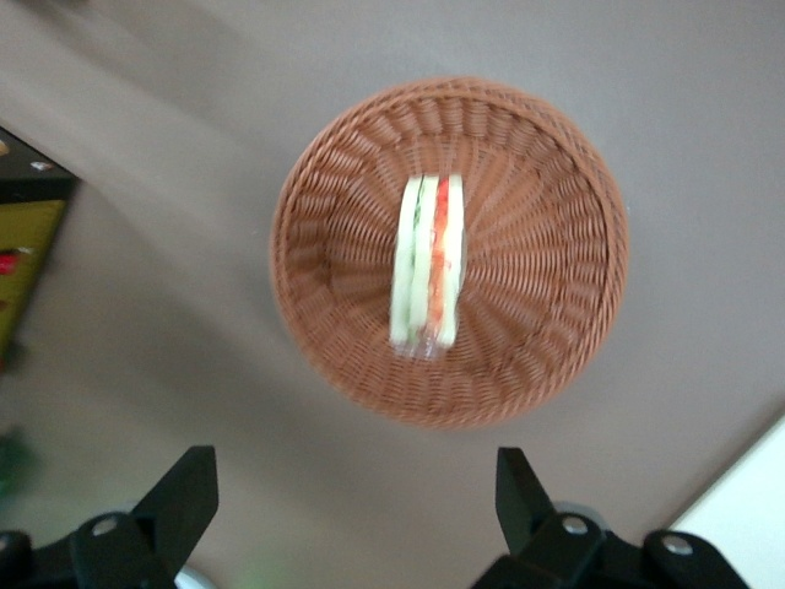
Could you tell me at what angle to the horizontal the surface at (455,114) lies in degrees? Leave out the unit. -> 56
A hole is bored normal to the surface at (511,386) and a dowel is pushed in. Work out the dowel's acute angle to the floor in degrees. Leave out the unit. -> 38
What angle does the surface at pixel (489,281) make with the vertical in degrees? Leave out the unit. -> 88
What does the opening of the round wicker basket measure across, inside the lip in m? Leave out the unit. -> 0.276
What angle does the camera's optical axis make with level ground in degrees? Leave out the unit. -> 74
